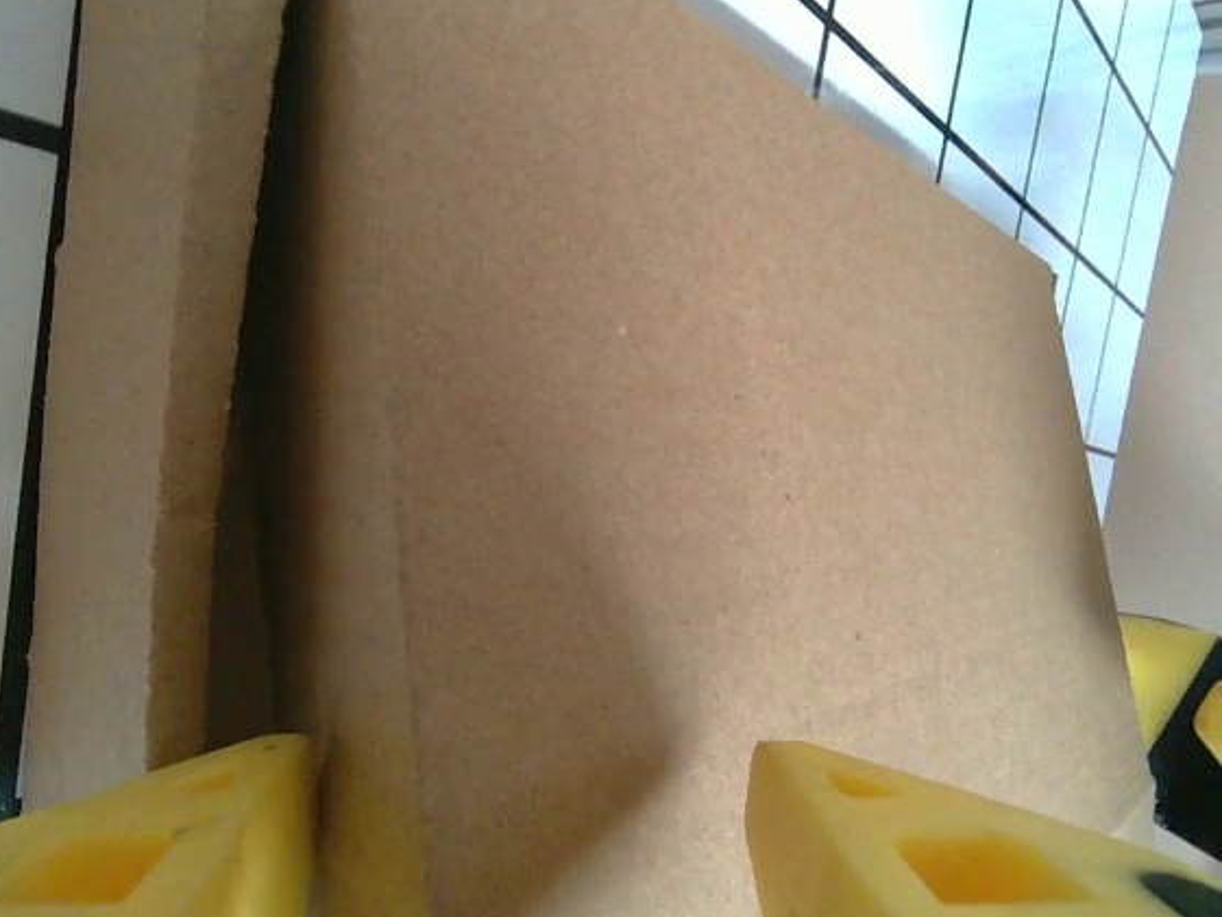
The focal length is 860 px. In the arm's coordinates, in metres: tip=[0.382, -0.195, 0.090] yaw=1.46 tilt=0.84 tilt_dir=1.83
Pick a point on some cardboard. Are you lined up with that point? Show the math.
Cardboard: pixel (667, 445)
Where the gripper would land, going straight down: (533, 780)
Error right in the picture: about 0.029 m
Error up in the picture: about 0.033 m
Picture right, in the arm's axes = (cos(yaw), sin(yaw)) = (cos(1.46), sin(1.46)) = (0.111, 0.994)
Picture up, in the arm's axes = (-sin(yaw), cos(yaw)) = (-0.994, 0.111)
Move = error right * picture right + error up * picture up = 0.029 * (0.111, 0.994) + 0.033 * (-0.994, 0.111) = (-0.030, 0.032) m
New position = tip + move = (0.382, -0.195) + (-0.030, 0.032) = (0.352, -0.163) m
Distance to move = sqrt((-0.030)^2 + 0.032^2) = 0.044 m
Lined up (within 0.02 m)? 0.044 >= 0.02, so no
